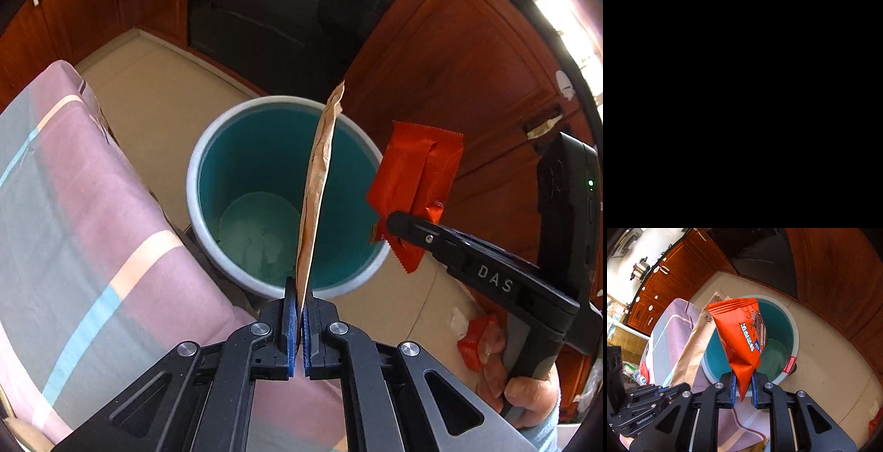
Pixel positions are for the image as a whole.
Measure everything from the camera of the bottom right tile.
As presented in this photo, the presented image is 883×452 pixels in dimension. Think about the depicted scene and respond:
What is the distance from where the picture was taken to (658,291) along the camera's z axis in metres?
0.815

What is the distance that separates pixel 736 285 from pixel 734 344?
101.0 cm

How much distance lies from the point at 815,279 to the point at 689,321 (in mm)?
515

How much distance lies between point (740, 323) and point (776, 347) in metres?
0.344

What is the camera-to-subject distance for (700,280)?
1.083 metres

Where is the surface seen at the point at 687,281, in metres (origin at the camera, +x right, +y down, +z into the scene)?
(-0.653, -0.684, 0.992)

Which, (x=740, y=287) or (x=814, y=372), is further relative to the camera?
(x=740, y=287)

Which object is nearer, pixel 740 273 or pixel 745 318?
pixel 745 318

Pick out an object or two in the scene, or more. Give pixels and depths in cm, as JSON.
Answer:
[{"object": "orange snack wrapper", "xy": [739, 338], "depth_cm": 8.7}]

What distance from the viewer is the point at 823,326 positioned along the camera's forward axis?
1.640 ft

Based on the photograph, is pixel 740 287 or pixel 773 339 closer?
pixel 773 339

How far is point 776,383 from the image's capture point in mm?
157

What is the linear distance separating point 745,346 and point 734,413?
0.702ft

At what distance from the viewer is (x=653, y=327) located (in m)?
1.008

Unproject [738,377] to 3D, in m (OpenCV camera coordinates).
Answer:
(-0.005, 0.034, 0.089)

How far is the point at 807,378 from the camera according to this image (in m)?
0.456

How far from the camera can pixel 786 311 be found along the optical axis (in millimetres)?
192

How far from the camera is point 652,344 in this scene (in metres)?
0.367
